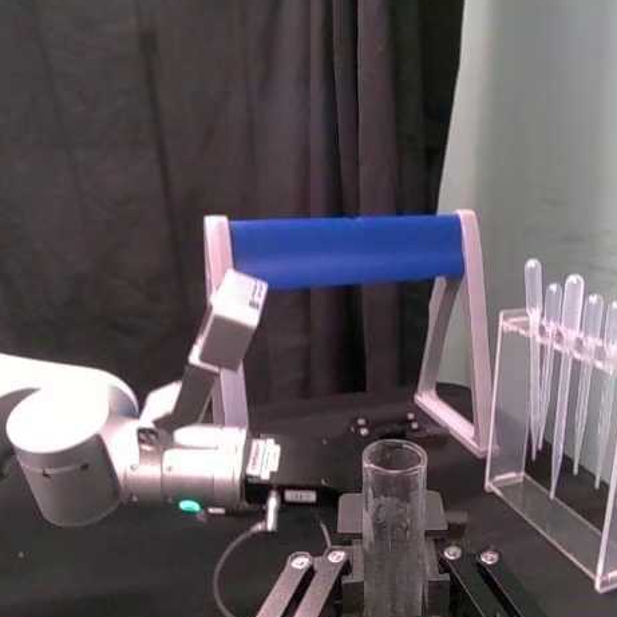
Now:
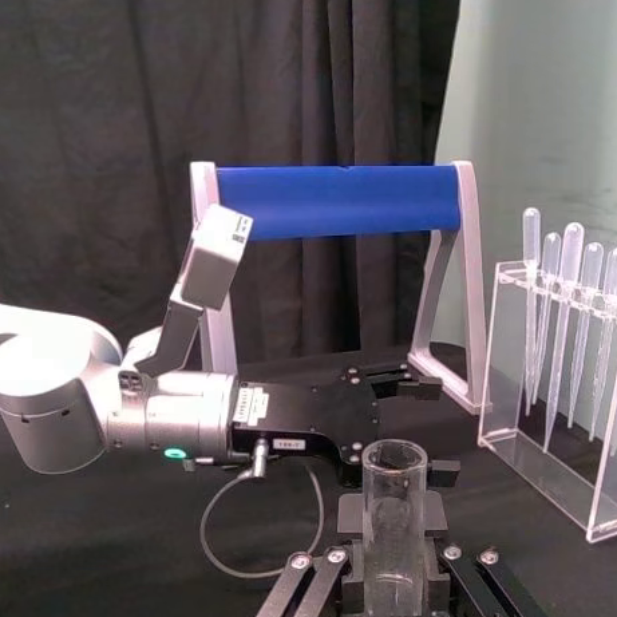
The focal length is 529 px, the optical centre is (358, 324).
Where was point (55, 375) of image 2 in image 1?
[76, 431]
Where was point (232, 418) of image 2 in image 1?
[245, 470]
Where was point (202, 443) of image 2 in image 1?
[216, 496]
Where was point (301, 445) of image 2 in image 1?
[312, 496]
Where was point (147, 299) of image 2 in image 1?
[157, 339]
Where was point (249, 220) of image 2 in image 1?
[264, 285]
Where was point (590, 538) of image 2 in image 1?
[599, 587]
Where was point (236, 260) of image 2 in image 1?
[252, 325]
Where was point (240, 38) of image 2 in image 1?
[249, 88]
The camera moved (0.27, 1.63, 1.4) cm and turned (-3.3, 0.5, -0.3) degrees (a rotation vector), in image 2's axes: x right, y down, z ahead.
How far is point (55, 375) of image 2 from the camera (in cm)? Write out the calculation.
Match in image 1: (76, 431)
Lens distortion: small
Corrected for the turn = (76, 431) rotated by (3.3, -0.5, 0.3) degrees = (72, 399)
Parallax in y = 399 − 375 = 24 px
Pixels from centre = 399 − 324 = 75 px
Depth = (focal length × move down − pixels from centre × move ahead) ÷ parallax = (529 × 1.63 − 75 × 1.4) ÷ 24 = (862.27 − 105) ÷ 24 = 757.27 ÷ 24 = 31.6 cm
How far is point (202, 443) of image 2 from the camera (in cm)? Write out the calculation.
Match in image 1: (216, 496)
Lens distortion: small
Corrected for the turn = (216, 496) rotated by (3.3, -0.5, 0.3) degrees = (213, 463)
Parallax in y = 463 − 443 = 20 px
Pixels from centre = 463 − 324 = 139 px
Depth = (focal length × move down − pixels from centre × move ahead) ÷ parallax = (529 × 1.63 − 139 × 1.4) ÷ 20 = (862.27 − 194.6) ÷ 20 = 667.67 ÷ 20 = 33.4 cm
